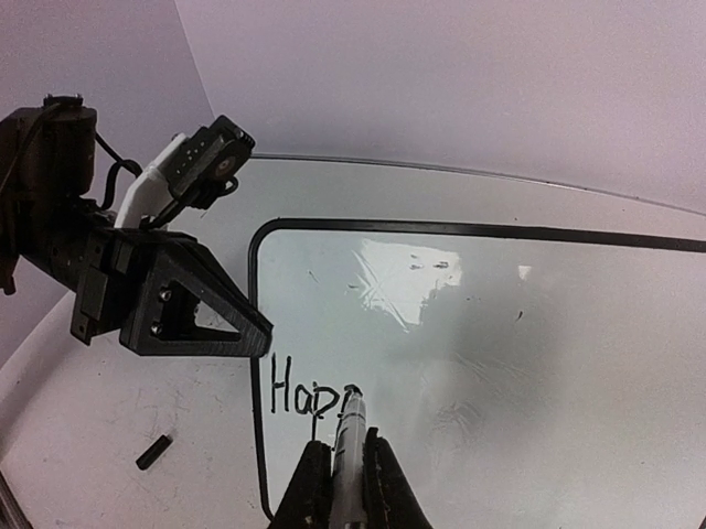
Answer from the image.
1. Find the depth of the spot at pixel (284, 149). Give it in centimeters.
About 77.6 centimeters.
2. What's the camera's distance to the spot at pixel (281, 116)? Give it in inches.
It's roughly 28.2 inches from the lens.
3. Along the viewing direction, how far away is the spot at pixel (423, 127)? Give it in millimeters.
Approximately 592 millimeters.
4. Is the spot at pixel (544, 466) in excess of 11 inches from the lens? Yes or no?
no
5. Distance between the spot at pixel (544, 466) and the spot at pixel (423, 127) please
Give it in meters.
Looks like 0.545 meters.
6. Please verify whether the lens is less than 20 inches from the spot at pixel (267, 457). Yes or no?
yes
